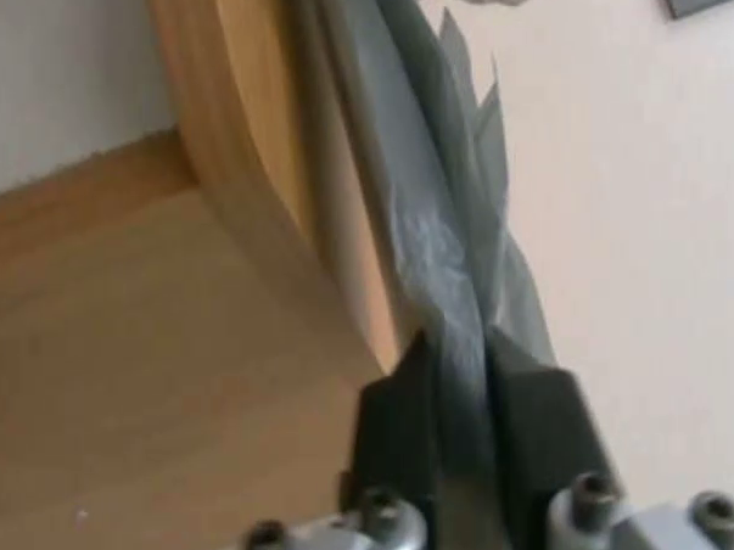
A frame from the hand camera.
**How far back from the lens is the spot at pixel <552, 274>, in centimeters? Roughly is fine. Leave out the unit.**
44

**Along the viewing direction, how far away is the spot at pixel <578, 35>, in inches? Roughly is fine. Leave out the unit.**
19

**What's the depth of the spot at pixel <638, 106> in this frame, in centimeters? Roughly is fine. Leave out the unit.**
46

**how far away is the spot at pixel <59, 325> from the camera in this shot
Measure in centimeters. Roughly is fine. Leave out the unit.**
15

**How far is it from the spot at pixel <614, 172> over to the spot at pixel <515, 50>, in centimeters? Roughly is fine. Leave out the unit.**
12

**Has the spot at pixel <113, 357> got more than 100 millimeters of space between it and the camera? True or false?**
True

